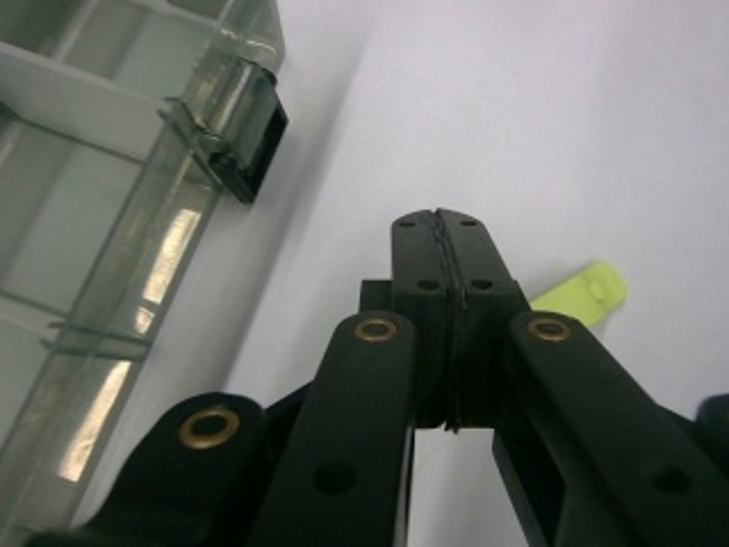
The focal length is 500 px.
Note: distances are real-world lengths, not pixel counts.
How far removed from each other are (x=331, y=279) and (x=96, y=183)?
0.071 metres

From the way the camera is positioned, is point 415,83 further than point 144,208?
Yes

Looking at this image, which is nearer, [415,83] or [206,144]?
[206,144]

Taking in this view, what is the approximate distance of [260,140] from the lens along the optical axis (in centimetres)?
13.0

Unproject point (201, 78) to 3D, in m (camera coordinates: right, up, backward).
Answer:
(-0.034, 0.041, -0.107)

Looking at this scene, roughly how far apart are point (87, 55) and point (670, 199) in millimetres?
180

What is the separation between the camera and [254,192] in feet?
0.445

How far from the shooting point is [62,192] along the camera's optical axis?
0.466ft

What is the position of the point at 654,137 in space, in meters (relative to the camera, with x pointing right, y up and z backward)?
(0.091, 0.042, -0.147)

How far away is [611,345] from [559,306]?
0.025 metres

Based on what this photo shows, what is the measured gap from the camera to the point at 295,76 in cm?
15.2

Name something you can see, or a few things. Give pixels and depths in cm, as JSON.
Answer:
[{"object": "strip", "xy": [582, 292], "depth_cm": 12.4}]

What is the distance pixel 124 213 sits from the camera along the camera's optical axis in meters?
0.098

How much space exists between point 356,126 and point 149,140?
0.187 ft

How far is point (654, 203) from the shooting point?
0.142 meters

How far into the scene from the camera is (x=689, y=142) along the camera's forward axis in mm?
147

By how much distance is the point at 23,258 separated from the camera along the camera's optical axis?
0.138m

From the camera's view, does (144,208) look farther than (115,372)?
No
